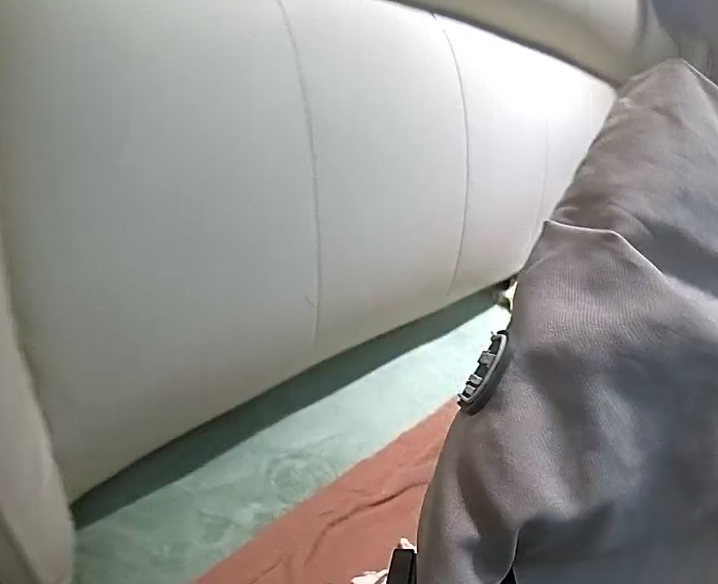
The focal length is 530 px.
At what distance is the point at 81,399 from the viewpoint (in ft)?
1.050

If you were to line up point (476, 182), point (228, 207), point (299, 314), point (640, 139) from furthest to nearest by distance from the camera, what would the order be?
point (476, 182) → point (299, 314) → point (228, 207) → point (640, 139)

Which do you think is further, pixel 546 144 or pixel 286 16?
pixel 546 144

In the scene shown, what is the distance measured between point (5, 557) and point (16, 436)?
3.02 inches

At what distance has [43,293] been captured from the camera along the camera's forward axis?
28.2cm

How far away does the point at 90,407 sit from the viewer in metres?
0.328

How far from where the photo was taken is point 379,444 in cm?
52.2

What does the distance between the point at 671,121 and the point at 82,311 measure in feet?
1.059

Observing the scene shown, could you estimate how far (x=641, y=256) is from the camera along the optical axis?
105 millimetres

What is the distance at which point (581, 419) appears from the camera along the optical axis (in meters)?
0.094

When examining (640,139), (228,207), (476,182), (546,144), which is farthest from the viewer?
(546,144)

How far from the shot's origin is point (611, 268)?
4.12 inches

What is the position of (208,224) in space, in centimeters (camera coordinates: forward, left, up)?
(36.5, 10.7, 5.2)

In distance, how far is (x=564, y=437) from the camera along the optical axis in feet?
0.306

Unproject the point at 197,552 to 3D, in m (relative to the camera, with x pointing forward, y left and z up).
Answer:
(0.372, 0.138, -0.199)

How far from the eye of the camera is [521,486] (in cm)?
8.8

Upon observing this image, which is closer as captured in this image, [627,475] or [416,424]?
[627,475]

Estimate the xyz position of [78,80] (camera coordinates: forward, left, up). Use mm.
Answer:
(267, 170, 137)

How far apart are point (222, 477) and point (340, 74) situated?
36.7 centimetres

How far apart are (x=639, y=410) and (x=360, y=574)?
13.60 inches

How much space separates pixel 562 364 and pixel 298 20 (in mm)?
392

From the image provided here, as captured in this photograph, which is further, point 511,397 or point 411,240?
point 411,240

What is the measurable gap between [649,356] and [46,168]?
0.311 m
